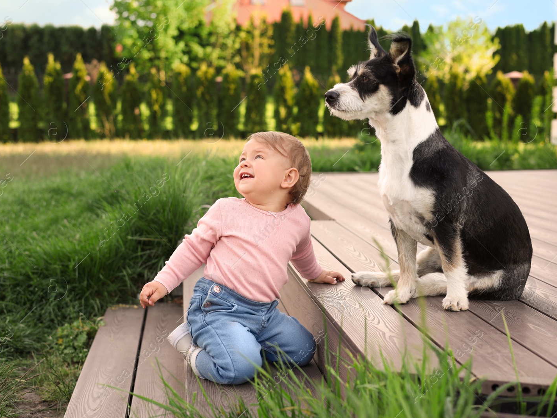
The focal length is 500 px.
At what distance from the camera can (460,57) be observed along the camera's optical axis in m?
17.9

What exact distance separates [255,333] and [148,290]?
46 cm

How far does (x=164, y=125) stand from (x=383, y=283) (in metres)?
11.2

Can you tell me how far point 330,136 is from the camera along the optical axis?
12.3 m

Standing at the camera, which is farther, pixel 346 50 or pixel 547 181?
pixel 346 50

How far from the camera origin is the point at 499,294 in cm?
211

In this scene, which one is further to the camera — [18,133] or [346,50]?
[346,50]

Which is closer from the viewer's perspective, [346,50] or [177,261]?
[177,261]

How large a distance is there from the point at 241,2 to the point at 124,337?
17827 millimetres

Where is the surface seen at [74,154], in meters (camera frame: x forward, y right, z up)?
(9.44, -3.82, 1.01)

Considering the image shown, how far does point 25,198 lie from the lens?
564cm

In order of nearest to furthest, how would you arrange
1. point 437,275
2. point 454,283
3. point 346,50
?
1. point 454,283
2. point 437,275
3. point 346,50

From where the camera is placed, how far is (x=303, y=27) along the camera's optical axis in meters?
18.4

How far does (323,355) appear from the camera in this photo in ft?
6.57

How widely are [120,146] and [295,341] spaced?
9.45m

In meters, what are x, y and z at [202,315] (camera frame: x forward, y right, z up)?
(2.03, -0.31, -0.43)

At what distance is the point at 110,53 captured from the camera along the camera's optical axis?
19.0 metres

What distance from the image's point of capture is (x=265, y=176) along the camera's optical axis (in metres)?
2.08

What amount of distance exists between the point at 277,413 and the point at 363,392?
0.79 feet

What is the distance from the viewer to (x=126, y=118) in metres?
12.5

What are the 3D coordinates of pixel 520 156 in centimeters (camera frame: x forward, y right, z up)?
(764, 373, 81)

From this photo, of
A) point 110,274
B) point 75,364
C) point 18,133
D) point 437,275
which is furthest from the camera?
point 18,133

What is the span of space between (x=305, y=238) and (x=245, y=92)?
12.4m
